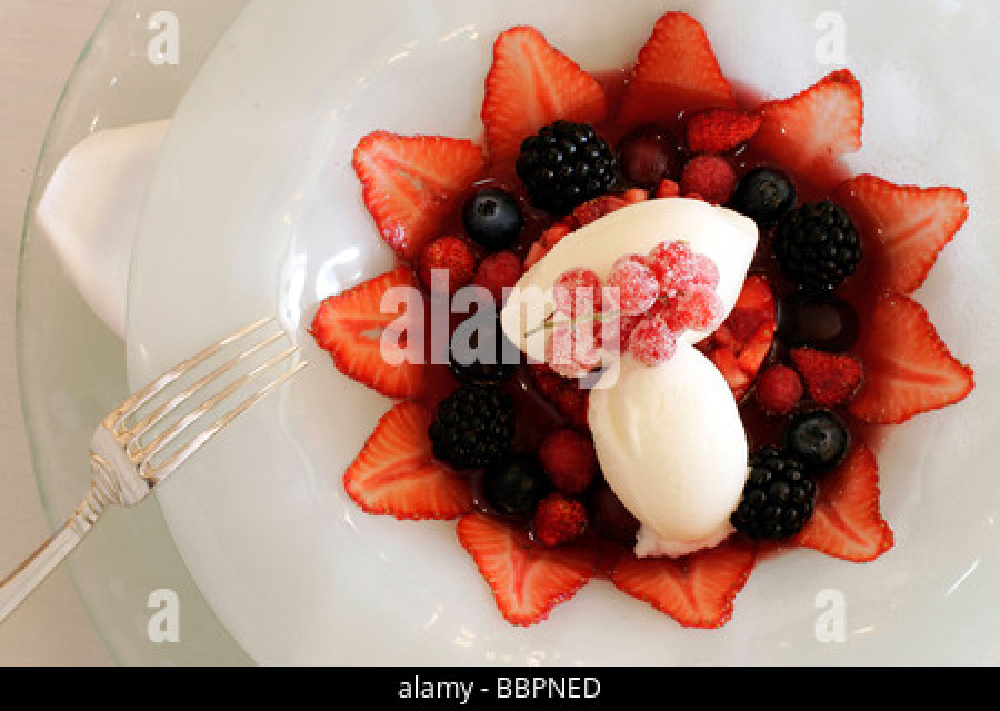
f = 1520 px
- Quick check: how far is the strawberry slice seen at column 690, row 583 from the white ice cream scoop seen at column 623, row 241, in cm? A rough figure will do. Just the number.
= 8
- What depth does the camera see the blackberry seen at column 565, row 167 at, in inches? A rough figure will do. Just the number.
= 14
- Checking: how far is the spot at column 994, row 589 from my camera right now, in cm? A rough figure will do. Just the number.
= 34
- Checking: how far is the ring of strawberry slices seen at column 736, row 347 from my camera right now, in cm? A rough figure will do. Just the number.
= 38
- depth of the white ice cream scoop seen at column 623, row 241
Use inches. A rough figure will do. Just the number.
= 14
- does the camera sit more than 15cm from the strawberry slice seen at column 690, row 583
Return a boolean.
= true
